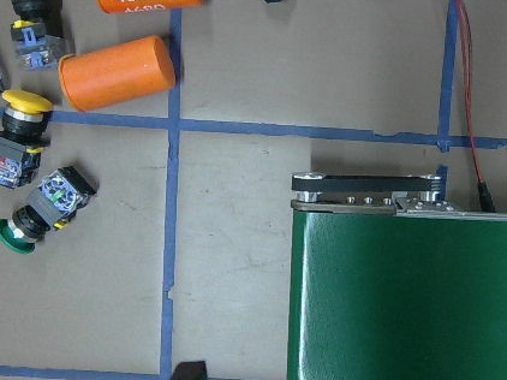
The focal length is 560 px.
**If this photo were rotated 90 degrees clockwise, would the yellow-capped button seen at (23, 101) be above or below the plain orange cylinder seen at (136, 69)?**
above

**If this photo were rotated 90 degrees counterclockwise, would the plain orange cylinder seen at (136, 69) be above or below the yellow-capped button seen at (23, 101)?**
above

